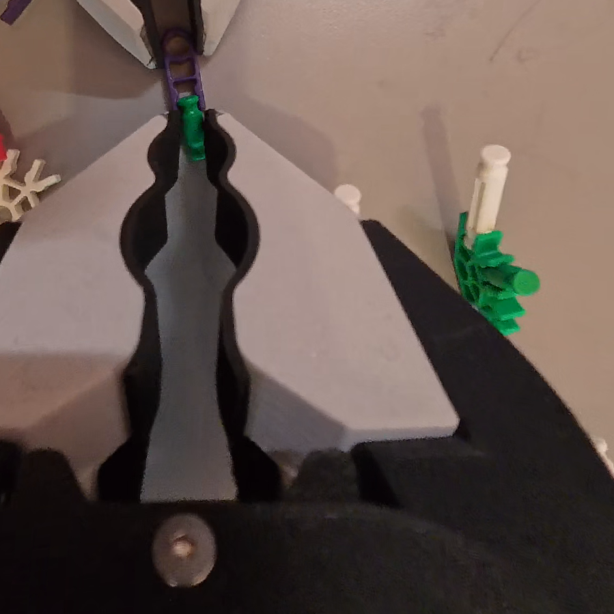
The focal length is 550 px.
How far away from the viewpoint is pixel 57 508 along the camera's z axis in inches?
2.15

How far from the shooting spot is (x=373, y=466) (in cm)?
6.9

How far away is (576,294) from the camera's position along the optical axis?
0.596 ft

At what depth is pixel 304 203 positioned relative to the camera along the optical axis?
10.0 centimetres

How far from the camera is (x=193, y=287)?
0.16 m

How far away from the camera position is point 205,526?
57 millimetres
